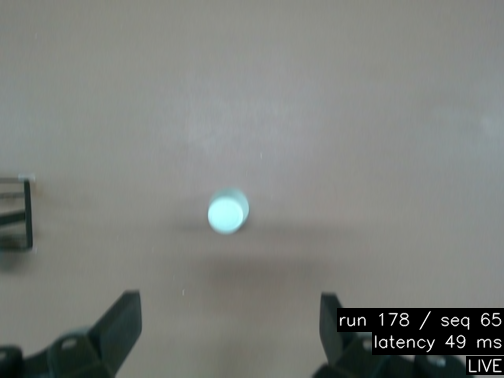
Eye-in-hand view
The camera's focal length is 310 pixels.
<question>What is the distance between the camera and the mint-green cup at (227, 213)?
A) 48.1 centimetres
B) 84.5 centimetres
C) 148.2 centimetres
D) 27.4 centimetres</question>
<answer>A)</answer>
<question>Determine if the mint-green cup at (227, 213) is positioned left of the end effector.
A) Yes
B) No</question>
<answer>A)</answer>
